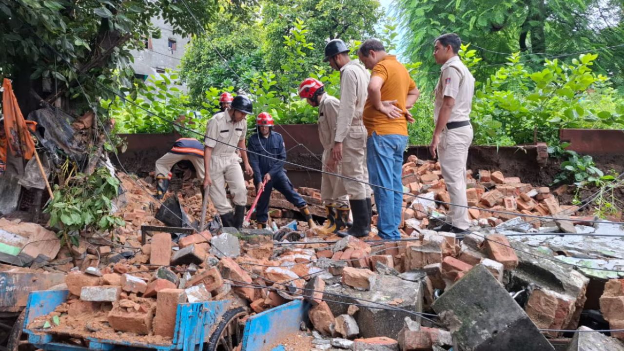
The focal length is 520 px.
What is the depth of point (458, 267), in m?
3.850
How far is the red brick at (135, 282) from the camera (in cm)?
337.1
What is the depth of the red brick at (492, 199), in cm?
663.7
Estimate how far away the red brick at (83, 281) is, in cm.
354.6
